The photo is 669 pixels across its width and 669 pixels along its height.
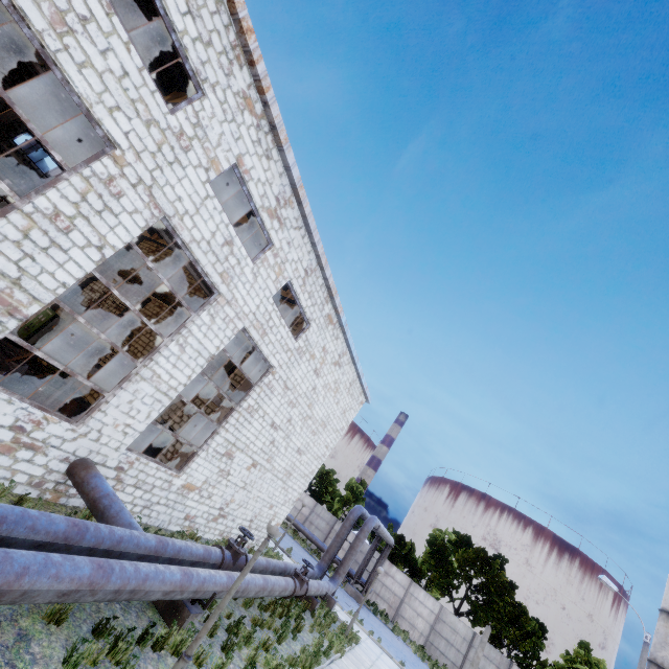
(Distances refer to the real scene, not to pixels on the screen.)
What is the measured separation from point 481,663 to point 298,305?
32954mm

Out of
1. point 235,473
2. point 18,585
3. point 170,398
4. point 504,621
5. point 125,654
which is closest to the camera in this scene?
point 18,585

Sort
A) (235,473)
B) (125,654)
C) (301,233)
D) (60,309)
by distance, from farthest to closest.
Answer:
(60,309), (235,473), (301,233), (125,654)

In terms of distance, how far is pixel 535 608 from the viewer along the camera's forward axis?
72.4 metres

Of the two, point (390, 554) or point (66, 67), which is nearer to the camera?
point (66, 67)

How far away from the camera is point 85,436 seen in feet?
28.7

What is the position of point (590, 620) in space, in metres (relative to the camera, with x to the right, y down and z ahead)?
(55.59, 62.18, 72.75)

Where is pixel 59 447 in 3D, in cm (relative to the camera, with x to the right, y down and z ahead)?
(-687, 283, 834)

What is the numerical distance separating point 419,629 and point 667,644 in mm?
73870

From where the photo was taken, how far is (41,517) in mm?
5371

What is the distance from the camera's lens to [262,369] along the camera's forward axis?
48.0ft

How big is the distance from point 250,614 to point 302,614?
502 cm

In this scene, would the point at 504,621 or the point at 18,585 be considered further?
the point at 504,621

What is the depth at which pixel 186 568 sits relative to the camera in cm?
741

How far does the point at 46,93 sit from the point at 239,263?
1736 cm

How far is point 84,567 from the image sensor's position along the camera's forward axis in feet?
16.7

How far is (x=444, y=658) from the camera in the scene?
89.7 feet

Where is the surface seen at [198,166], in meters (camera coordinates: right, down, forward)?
(-3.47, -4.26, 8.50)

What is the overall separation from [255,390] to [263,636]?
789cm

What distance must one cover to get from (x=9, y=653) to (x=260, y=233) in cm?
1259

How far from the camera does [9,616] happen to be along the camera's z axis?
204 inches

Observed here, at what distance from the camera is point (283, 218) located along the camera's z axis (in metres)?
11.4

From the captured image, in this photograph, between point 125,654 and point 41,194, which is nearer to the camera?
point 125,654
